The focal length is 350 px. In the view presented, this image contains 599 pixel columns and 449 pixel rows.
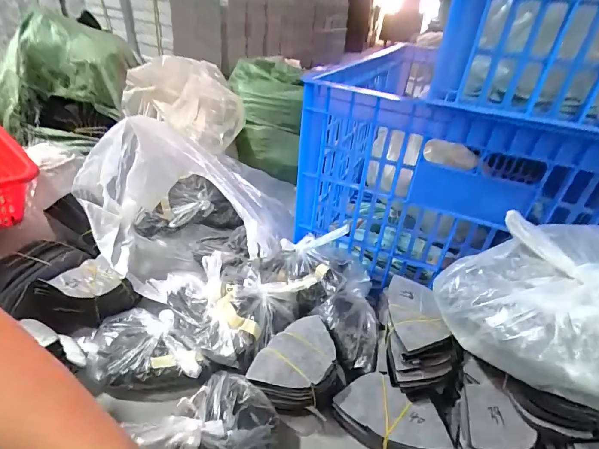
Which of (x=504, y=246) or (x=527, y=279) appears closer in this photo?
(x=527, y=279)

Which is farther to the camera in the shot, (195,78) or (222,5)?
(222,5)

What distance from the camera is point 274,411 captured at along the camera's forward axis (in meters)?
0.505

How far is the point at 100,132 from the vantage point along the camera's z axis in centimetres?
94.1

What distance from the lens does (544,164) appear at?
1.573 ft

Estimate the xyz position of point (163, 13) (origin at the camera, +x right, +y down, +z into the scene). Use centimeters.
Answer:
(-64.7, -100.2, 164.2)

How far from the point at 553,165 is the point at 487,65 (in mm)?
166

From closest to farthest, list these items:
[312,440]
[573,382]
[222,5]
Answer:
[573,382] < [312,440] < [222,5]

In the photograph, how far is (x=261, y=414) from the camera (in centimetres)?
48.7

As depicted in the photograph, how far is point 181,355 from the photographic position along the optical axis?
0.561 meters

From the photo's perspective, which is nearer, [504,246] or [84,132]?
[504,246]

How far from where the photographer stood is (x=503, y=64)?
42.2cm

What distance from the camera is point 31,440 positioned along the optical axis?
293 millimetres

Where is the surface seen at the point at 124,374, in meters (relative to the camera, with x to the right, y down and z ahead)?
(-0.272, 0.234, 0.538)

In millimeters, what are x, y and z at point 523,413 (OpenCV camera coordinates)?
(307, 259, 474)

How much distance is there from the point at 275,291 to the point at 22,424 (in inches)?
15.62

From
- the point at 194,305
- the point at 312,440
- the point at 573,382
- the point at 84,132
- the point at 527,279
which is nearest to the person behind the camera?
the point at 573,382

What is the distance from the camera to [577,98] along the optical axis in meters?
0.416

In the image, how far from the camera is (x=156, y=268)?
30.90 inches

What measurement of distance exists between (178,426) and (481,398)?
0.417 metres

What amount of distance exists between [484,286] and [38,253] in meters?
0.777

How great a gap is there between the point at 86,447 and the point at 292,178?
2.627ft

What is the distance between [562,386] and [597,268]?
152mm
